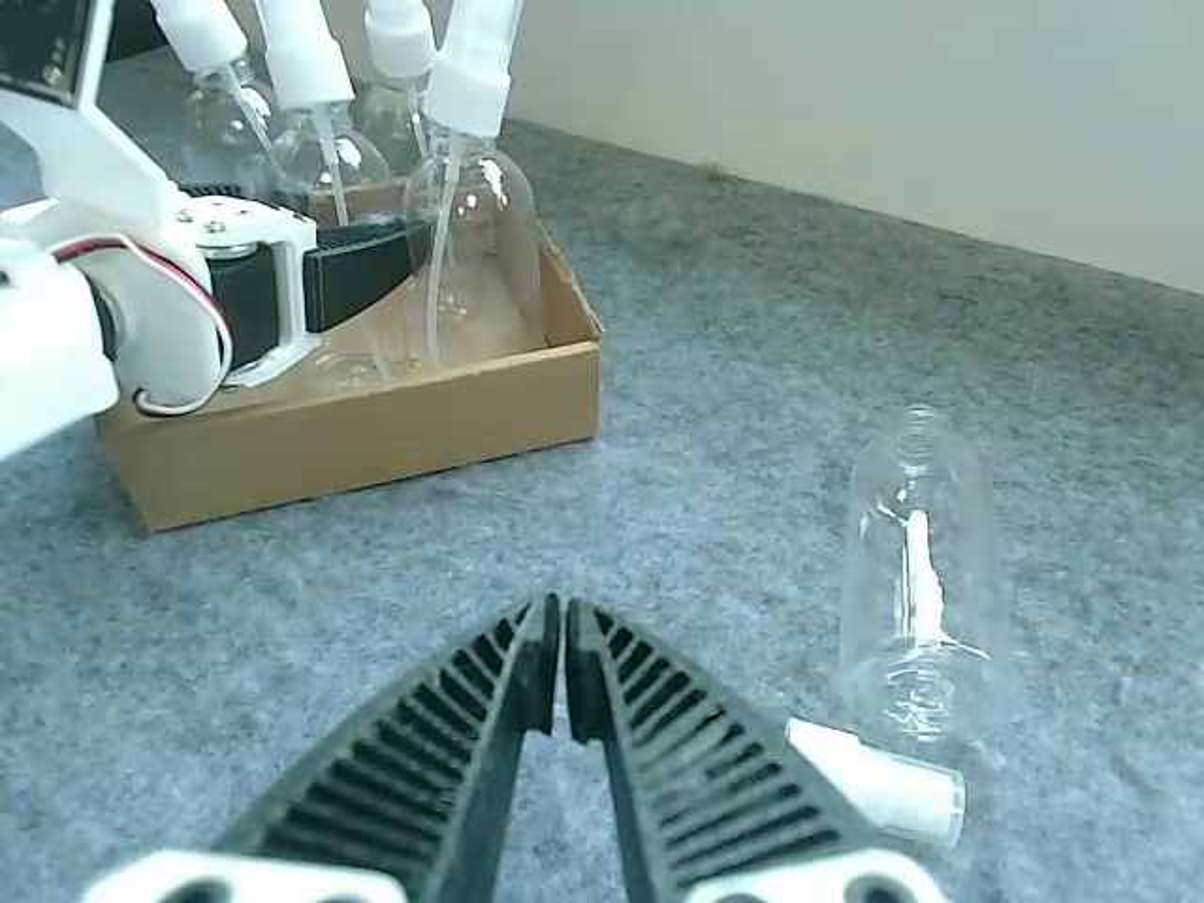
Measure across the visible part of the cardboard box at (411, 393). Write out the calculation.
Real size ≈ 15.2 cm
Edge pixels: (129, 489), (601, 330)
Apparent size = √((601 - 129)² + (489 - 330)²) = 498 px
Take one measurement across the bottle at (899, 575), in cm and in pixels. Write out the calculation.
Real size ≈ 4.5 cm
Edge pixels: (845, 575), (996, 575)
Apparent size = 996 - 845 = 151 px
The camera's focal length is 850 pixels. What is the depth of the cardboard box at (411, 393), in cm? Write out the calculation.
Depth = focal length × real size / apparent size = 850 × 15.2 / 498 = 25.9 cm
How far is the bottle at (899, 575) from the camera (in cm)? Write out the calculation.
Depth = focal length × real size / apparent size = 850 × 4.5 / 151 = 25.3 cm
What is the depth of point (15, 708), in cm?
22.2
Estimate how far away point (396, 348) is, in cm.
29.9
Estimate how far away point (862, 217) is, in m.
0.43
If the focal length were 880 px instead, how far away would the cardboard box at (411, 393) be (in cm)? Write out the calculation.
Depth = focal length × real size / apparent size = 880 × 15.2 / 498 = 26.9 cm
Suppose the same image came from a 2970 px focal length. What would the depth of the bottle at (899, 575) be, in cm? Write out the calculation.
Depth = focal length × real size / apparent size = 2970 × 4.5 / 151 = 88.5 cm
